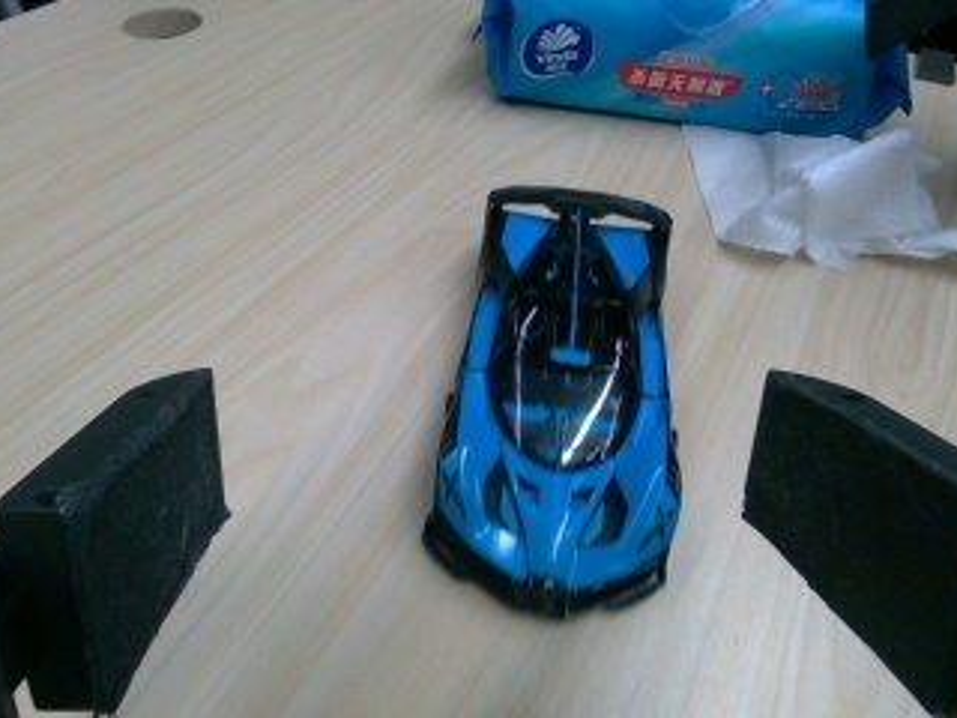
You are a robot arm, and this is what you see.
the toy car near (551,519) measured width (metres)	0.063
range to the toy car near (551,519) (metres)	0.172
